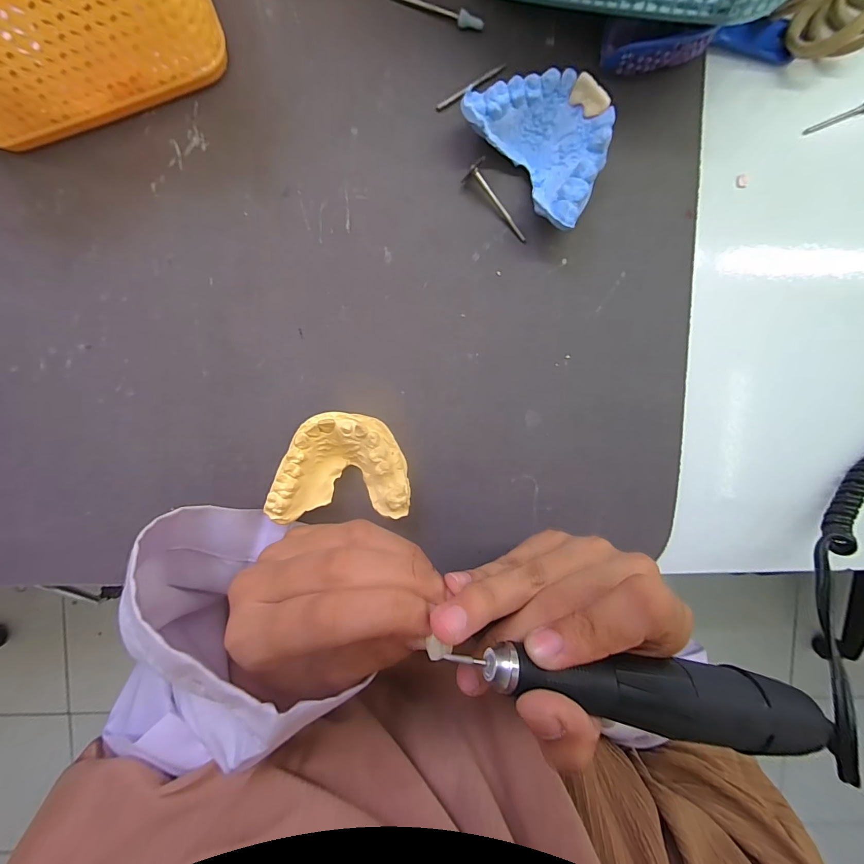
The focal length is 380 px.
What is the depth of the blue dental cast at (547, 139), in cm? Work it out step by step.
Edge pixels: (471, 91), (575, 227)
True size ≈ 8.5 cm
Size in pixels = √((575 − 471)² + (227 − 91)²) = 171 px
Depth = focal length × true size / size in pixels = 380 × 8.5 / 171 = 18.9 cm
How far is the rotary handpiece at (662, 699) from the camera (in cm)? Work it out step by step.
Edge pixels: (446, 655), (834, 731)
True size ≈ 14.7 cm
Size in pixels = √((834 − 446)² + (731 − 655)²) = 395 px
Depth = focal length × true size / size in pixels = 380 × 14.7 / 395 = 14.1 cm
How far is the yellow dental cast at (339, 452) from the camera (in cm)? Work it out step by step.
Edge pixels: (264, 502), (410, 502)
True size ≈ 7.6 cm
Size in pixels = 410 − 264 = 146 px
Depth = focal length × true size / size in pixels = 380 × 7.6 / 146 = 19.8 cm
